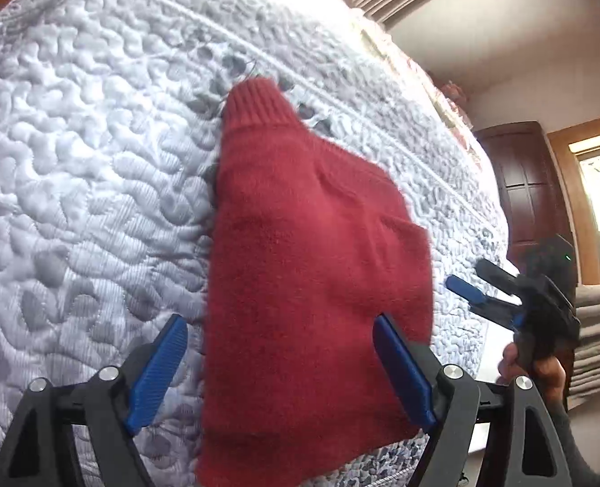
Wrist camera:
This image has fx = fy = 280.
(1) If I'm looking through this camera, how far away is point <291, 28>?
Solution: Roughly 26 centimetres.
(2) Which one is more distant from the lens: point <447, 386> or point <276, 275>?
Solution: Point <276, 275>.
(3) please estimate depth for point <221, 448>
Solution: Roughly 14 centimetres.
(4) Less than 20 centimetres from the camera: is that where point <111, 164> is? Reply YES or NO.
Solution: YES.
